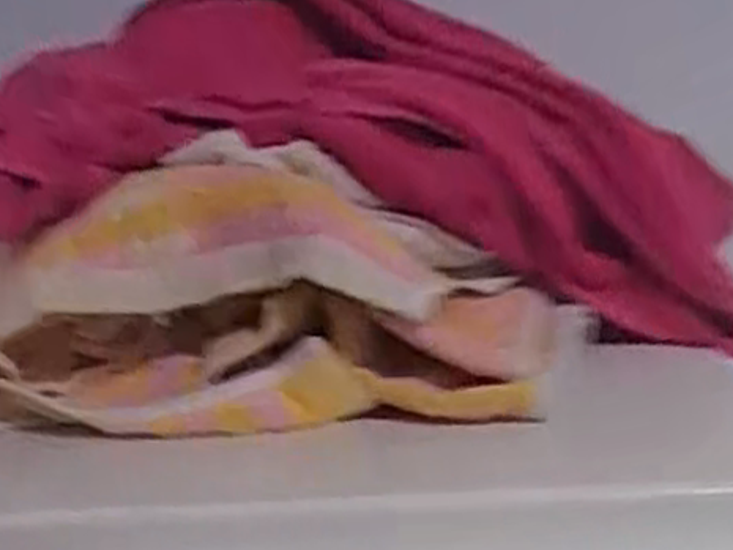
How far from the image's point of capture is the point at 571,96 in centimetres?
50.5

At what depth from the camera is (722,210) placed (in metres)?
0.583

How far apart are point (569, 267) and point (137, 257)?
19.0 cm

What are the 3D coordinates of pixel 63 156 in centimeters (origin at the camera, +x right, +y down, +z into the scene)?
(-13.8, -5.4, 52.0)

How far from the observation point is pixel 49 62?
0.572 meters

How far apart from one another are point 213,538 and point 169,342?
0.455 feet

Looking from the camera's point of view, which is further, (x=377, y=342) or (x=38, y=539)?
(x=377, y=342)

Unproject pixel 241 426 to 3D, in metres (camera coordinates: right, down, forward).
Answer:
(-0.048, 0.059, 0.436)

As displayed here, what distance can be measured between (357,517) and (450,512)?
3.0cm

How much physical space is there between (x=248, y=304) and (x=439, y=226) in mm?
93

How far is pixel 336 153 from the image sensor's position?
1.611 feet

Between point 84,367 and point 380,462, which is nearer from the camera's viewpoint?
point 380,462

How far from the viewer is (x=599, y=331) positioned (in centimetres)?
51.2

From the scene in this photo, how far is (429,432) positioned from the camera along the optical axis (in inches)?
17.16

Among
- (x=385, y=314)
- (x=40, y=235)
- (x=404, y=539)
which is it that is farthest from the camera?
(x=40, y=235)

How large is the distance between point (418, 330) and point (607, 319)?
0.116 m

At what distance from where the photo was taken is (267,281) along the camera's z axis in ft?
1.443

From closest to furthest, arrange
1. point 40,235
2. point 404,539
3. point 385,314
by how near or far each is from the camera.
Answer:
1. point 404,539
2. point 385,314
3. point 40,235

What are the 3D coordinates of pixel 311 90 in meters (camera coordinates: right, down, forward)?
(-0.023, -0.077, 0.480)

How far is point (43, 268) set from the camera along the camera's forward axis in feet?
1.620

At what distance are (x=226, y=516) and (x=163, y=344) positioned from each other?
0.133 m

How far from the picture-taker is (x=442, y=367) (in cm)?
43.7

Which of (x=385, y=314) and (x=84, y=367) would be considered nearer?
(x=385, y=314)
